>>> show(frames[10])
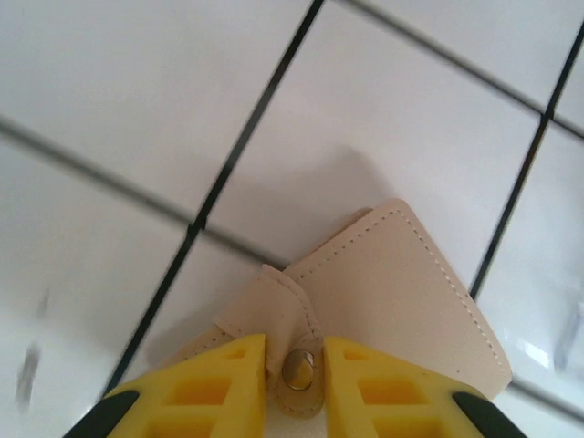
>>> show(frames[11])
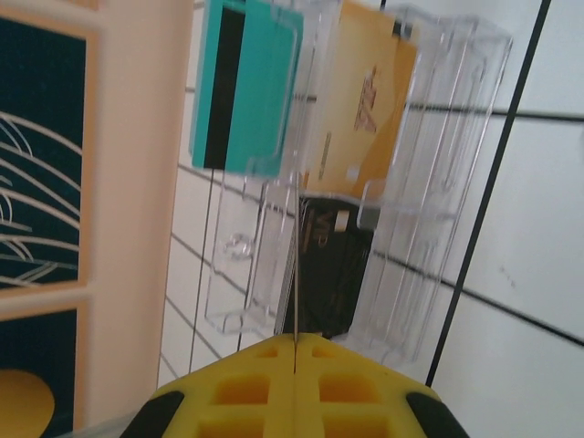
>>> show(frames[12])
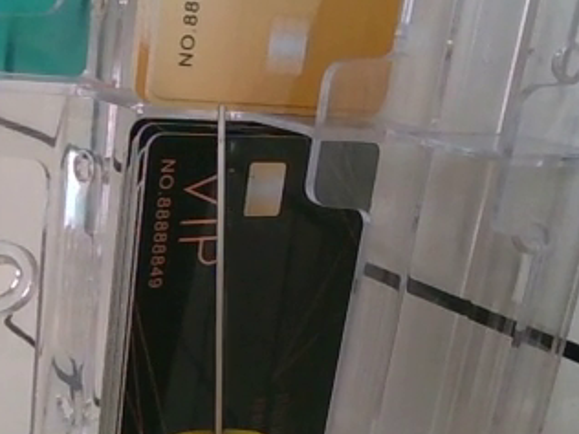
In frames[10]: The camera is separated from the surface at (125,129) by 120 millimetres.
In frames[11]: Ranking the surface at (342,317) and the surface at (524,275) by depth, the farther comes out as the surface at (342,317).
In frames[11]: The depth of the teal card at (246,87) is 197 millimetres.
